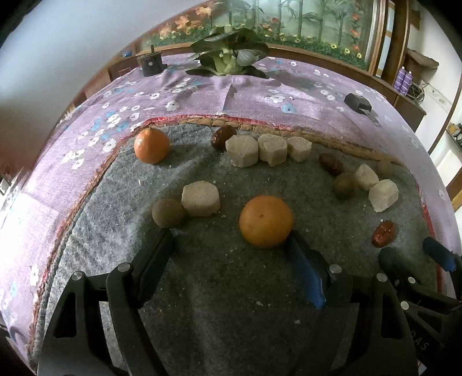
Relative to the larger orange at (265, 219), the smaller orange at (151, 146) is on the left in the image.
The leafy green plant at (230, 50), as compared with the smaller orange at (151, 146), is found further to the right in the image.
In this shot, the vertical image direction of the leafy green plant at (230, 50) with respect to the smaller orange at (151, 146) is up.
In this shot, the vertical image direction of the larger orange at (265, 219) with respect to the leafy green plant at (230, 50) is down.
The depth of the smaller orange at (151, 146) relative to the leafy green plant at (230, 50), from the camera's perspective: closer.
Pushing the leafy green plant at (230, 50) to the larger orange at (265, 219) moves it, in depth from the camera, closer
